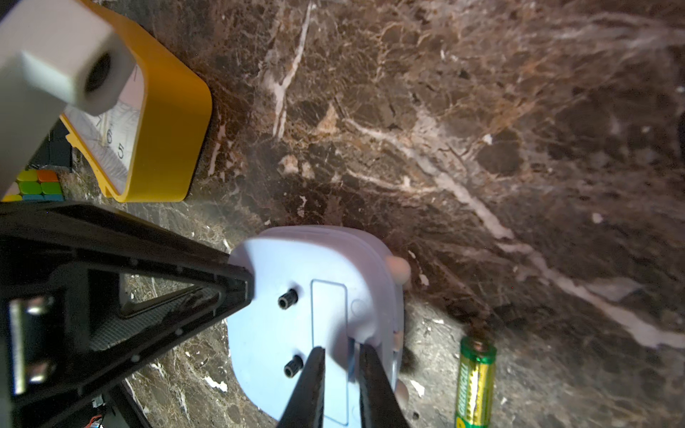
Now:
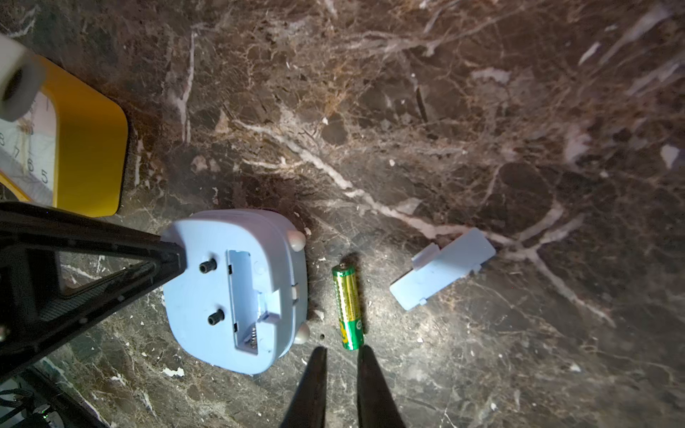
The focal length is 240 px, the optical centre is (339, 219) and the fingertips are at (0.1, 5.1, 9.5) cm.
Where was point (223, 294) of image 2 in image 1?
[304, 338]
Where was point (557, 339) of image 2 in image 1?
out of view
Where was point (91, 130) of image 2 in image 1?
[175, 109]
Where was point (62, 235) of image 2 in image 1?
[125, 253]
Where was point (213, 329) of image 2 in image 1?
[289, 383]
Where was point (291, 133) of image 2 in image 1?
[427, 148]
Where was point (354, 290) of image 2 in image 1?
[492, 385]
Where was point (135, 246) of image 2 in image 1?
[201, 270]
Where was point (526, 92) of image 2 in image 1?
out of view
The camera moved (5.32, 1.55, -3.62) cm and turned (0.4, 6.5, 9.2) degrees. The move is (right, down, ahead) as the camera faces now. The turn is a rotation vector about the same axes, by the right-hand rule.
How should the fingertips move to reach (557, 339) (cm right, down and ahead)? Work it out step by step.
In image 1: out of view, so can't triangulate
Depth by eye ≈ 11.9 cm
Right of the camera ≈ 10.9 cm
Down from the camera ≈ 5.5 cm
From the fingertips = (right, down, depth) - fingertips = (10.9, 5.5, 11.9) - (0.1, 5.1, 9.5) = (10.8, 0.4, 2.4) cm
Would the fingertips close on that exact spot? no
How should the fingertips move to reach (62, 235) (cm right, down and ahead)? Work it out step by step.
In image 1: (125, 253)
Lens distortion: small
With the camera's turn undone = (125, 253) rotated by (-0.4, -6.5, -9.2) degrees = (80, 299)
Parallax in y = 299 - 235 = 64 px
Pixels from centre = 299 - 219 = 80 px
Depth = (focal length * move down - pixels from centre * move ahead) / parallax = (240 * 1.55 - 80 * (-3.62)) / 64 = (372 - (-289.6)) / 64 = 661.6 / 64 = 10.3 cm
Right of the camera = (x - centre x) * depth / focal length = (62 - 339) * 10.3 / 240 = -11.9 cm
Down from the camera = (y - centre y) * depth / focal length = (235 - 219) * 10.3 / 240 = 0.7 cm
From the fingertips = (right, down, depth) - fingertips = (-11.9, 0.7, 10.3) - (0.1, 5.1, 9.5) = (-12.0, -4.4, 0.8) cm
Would the fingertips close on that exact spot? no
